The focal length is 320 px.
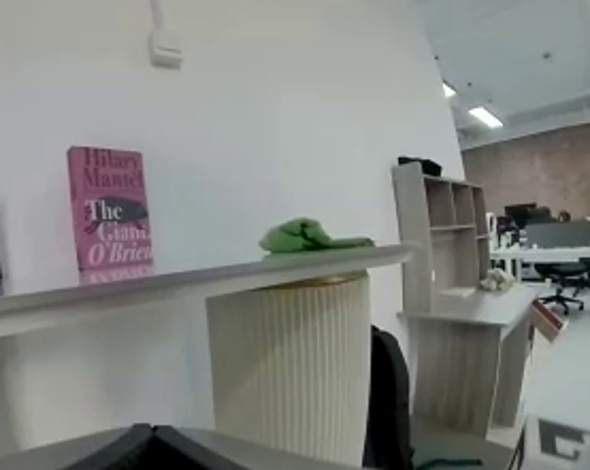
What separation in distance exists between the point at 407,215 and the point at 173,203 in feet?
3.240

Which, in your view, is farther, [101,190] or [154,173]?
[154,173]

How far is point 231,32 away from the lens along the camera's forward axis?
0.960 meters

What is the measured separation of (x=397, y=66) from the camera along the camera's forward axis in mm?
1674

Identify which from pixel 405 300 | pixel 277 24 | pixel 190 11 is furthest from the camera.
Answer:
pixel 405 300

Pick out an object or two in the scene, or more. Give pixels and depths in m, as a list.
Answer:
- pink book (109, 215): 0.533 m

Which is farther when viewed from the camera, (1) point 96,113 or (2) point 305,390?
(1) point 96,113

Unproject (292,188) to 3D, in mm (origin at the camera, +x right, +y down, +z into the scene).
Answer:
(-4, -143, 1033)

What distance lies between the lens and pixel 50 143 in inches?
22.00

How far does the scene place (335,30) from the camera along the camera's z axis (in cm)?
135.4

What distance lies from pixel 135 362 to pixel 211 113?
2.298 ft

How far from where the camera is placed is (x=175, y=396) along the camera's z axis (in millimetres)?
738

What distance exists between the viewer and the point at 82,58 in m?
0.629

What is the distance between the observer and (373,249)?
42.3cm

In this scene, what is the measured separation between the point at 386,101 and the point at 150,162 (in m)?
1.177

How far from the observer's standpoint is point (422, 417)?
4.590 feet

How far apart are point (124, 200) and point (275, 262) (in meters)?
0.403

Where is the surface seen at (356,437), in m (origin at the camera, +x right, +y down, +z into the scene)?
(0.129, 0.333, 0.525)
